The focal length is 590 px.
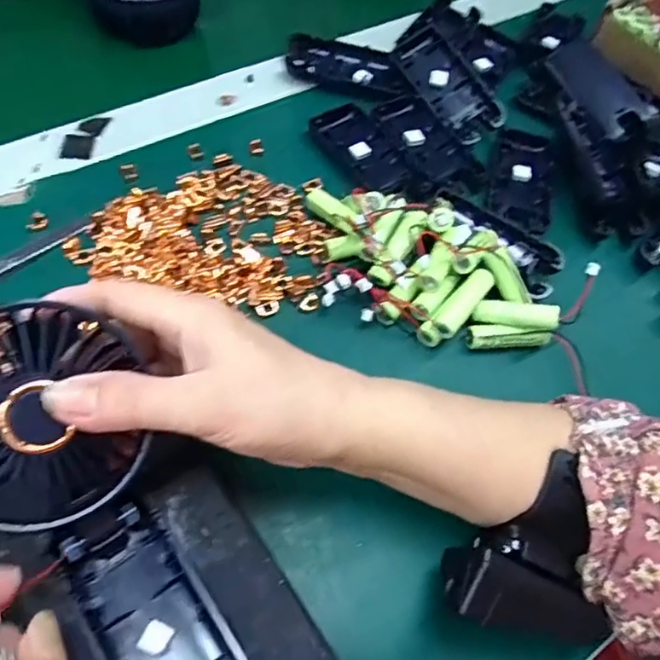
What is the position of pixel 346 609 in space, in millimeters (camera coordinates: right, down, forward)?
(8, 136, 286)

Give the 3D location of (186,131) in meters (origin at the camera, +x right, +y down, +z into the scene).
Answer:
(-0.102, -0.140, 0.415)

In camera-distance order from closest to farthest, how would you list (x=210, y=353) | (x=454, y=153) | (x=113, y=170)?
(x=210, y=353)
(x=113, y=170)
(x=454, y=153)

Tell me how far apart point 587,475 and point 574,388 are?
123 mm

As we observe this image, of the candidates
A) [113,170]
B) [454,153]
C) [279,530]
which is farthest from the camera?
[454,153]

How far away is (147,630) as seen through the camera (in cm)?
23.6

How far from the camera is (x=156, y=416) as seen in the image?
0.222 m

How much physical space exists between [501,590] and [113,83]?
50.7 cm

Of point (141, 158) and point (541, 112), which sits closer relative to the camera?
point (141, 158)

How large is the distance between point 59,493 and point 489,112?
39.3 cm

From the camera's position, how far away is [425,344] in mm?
359

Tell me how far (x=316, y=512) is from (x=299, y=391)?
0.307 ft

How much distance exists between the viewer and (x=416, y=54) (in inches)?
18.39

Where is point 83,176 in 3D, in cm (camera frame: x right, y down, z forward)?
(-16.3, -10.1, 38.7)

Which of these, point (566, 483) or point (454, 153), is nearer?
point (566, 483)

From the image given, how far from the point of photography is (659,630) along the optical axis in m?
0.257

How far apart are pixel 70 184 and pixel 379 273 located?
8.27 inches

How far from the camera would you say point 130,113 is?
416mm

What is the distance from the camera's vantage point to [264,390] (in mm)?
233

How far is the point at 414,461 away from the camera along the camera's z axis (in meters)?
0.247

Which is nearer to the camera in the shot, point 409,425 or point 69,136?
point 409,425

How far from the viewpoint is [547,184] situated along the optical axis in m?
0.427
